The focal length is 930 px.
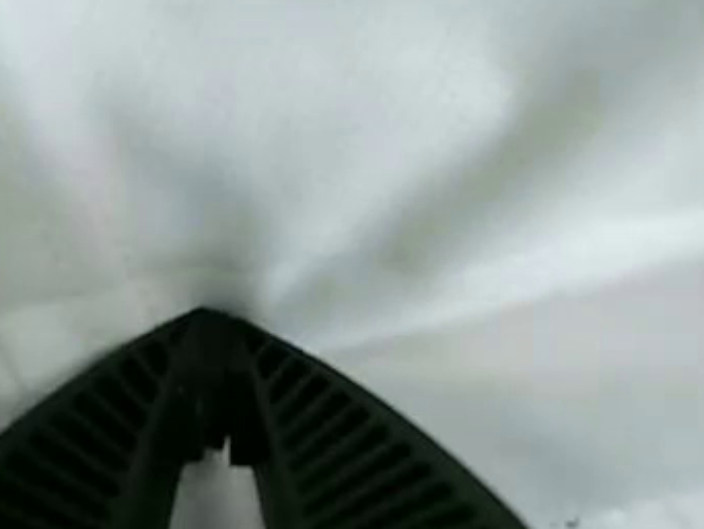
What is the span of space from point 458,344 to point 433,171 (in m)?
0.031

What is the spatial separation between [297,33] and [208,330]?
0.150 ft

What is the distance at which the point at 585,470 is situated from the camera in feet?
0.515

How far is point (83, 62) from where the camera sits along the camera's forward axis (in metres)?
0.124

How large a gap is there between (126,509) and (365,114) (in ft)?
0.211

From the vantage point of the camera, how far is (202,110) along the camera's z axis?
5.11 inches

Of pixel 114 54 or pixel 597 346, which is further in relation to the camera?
pixel 597 346

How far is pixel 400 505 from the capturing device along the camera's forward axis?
10.9 centimetres

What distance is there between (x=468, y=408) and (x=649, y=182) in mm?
46

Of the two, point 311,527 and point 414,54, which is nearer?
point 311,527

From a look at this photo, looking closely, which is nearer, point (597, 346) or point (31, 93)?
point (31, 93)

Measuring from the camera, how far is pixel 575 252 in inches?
6.10

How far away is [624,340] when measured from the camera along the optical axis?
158mm

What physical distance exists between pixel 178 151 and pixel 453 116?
41 mm

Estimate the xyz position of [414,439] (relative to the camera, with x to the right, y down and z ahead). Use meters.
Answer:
(0.008, 0.022, 0.119)

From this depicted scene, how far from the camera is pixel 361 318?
0.494ft

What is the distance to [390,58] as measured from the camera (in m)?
0.134

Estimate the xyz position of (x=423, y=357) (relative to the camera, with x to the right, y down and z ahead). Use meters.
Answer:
(0.011, 0.015, 0.154)

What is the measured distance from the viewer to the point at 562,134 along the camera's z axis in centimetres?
14.4

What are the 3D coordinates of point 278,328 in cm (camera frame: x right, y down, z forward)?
(-1.2, 1.0, 14.7)

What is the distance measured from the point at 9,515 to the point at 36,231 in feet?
0.139
